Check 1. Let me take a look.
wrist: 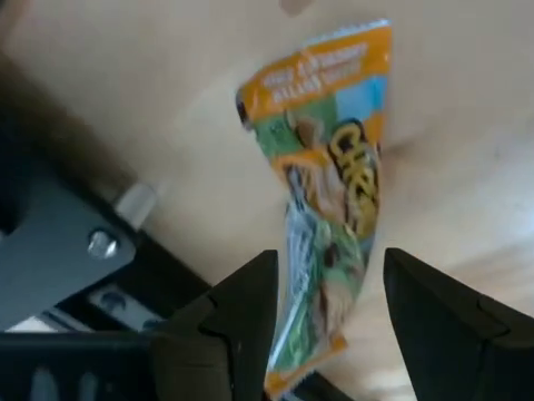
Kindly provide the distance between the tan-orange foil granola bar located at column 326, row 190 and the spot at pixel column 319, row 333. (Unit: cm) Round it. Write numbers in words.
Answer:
Six centimetres.
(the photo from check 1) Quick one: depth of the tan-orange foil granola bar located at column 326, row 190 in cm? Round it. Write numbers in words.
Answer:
Eleven centimetres.
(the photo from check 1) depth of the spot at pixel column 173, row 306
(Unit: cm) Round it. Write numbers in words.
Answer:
Seventeen centimetres.
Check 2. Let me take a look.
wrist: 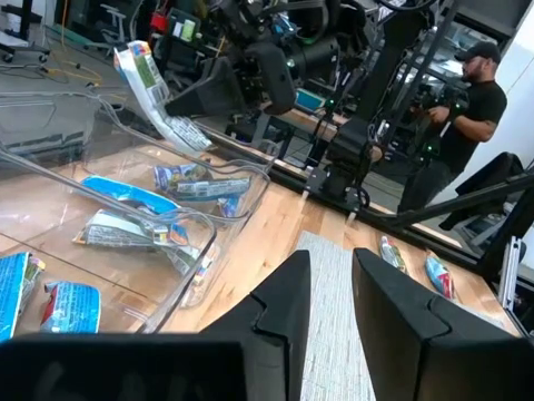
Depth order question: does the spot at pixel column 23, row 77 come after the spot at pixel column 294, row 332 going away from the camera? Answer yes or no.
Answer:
Yes.
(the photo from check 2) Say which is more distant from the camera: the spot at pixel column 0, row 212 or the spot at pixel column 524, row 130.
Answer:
The spot at pixel column 524, row 130.
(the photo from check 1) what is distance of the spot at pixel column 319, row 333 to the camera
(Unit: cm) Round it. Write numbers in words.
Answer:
Fourteen centimetres.
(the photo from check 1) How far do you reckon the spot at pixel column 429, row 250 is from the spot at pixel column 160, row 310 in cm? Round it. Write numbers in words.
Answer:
Twelve centimetres.
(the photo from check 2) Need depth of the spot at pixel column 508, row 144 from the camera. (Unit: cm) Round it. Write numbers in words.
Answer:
Three hundred eleven centimetres.
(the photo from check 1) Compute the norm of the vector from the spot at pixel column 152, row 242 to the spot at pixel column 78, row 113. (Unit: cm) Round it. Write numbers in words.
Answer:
Six centimetres.
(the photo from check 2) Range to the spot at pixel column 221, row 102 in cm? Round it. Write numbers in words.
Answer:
Thirty-seven centimetres.
